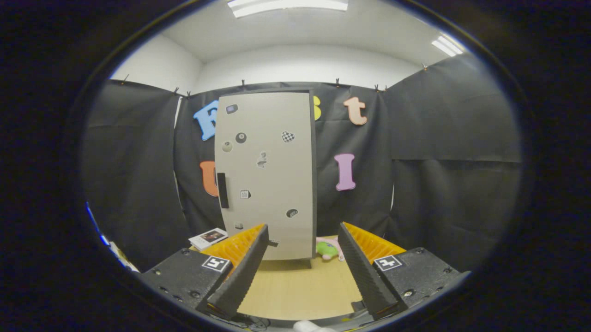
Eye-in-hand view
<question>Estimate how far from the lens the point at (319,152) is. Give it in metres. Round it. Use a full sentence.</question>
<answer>The camera sees the point at (319,152) at a depth of 1.16 m.</answer>
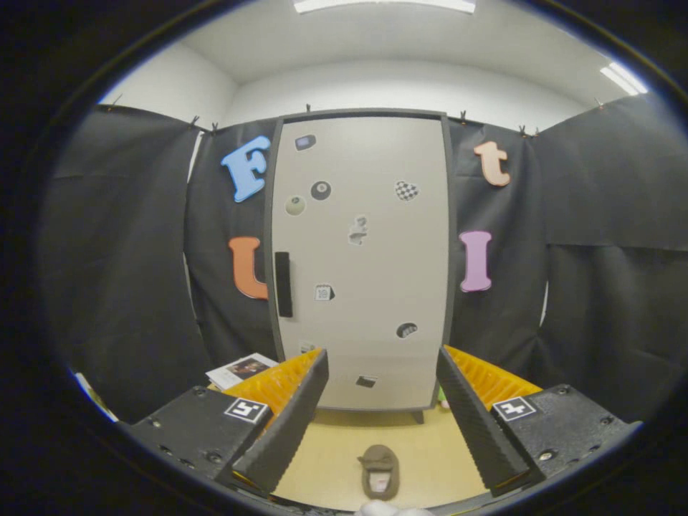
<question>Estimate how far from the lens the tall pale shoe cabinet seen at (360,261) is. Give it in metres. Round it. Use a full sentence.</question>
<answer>The camera sees the tall pale shoe cabinet seen at (360,261) at a depth of 0.62 m.</answer>
